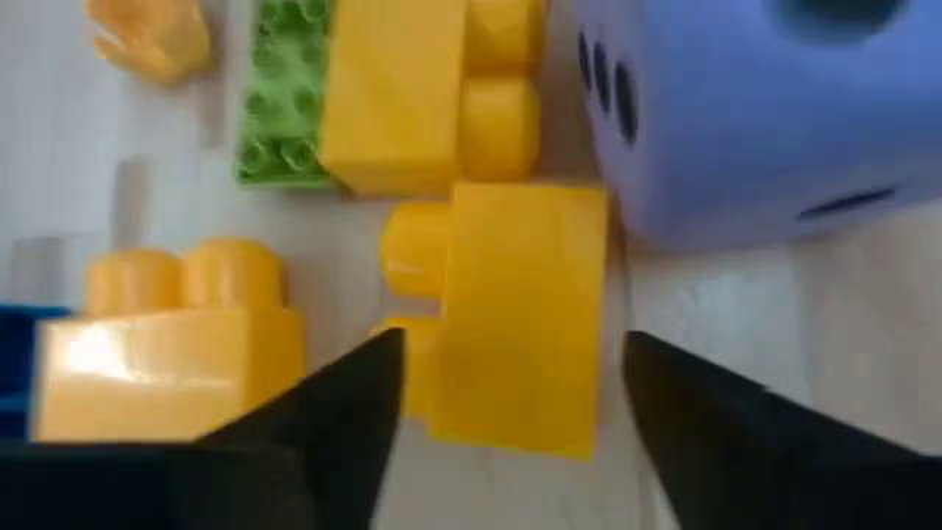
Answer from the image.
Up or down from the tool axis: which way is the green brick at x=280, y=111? up
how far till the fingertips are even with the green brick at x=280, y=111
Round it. 6 cm
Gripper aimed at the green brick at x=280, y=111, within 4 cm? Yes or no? no
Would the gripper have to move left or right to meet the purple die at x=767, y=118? right
